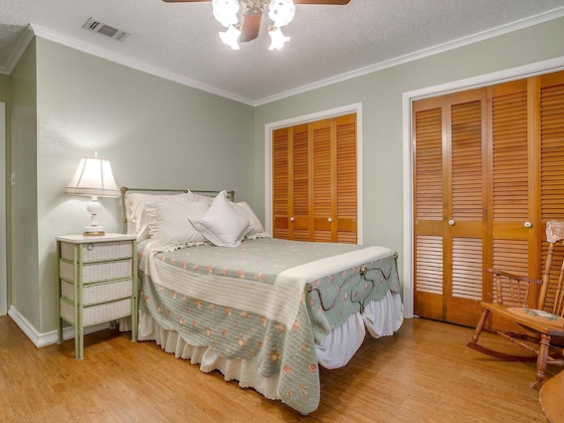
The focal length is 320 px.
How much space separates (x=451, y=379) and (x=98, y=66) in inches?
140

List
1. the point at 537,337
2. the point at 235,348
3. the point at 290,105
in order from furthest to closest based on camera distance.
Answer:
the point at 290,105
the point at 537,337
the point at 235,348

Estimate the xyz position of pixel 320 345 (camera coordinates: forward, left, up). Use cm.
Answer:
(162, -20, -69)

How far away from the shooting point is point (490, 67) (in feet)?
8.45

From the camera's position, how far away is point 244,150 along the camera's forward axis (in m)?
4.09

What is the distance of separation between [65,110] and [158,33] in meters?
0.98

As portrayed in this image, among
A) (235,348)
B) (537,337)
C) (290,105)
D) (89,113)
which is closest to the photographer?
(235,348)

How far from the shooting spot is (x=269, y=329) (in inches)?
64.8

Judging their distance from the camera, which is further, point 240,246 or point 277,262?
point 240,246

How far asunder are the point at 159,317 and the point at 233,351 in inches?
31.5

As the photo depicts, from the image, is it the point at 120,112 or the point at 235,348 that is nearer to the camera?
the point at 235,348

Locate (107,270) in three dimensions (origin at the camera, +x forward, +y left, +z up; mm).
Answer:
(2326, 1282, -432)

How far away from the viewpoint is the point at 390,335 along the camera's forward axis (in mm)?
2555

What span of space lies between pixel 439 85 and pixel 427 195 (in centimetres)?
98

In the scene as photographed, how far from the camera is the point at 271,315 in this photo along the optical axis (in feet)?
5.42

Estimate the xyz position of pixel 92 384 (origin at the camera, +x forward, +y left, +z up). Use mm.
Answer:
(1880, 1131, -1029)

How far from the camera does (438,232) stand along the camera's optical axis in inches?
113

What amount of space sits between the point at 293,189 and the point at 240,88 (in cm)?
135

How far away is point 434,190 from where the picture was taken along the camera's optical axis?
114 inches

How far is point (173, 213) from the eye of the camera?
8.71 ft

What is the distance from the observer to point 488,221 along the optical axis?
2.62 m

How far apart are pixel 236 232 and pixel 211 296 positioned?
2.95ft
